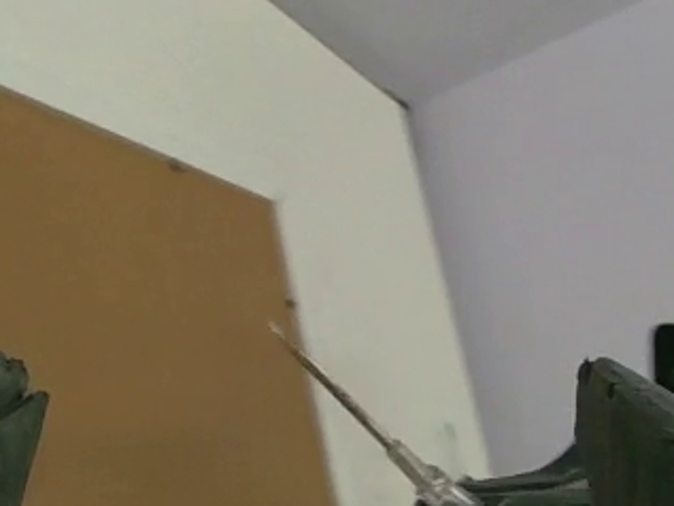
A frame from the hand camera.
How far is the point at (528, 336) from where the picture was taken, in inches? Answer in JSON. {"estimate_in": 35.4}
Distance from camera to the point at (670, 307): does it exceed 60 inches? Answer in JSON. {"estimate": false}
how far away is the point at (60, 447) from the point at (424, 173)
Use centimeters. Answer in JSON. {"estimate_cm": 68.5}
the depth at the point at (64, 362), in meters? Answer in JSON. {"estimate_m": 0.401}
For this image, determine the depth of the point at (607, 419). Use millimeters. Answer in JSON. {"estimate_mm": 131}
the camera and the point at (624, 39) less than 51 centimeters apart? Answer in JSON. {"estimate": false}
